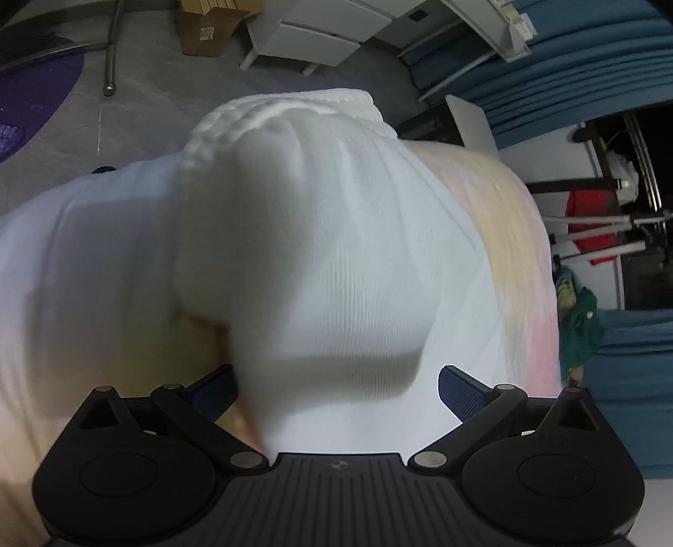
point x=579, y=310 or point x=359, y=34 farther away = Point x=579, y=310.
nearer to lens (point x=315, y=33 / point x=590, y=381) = Point x=315, y=33.
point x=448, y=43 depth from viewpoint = 1.41 m.
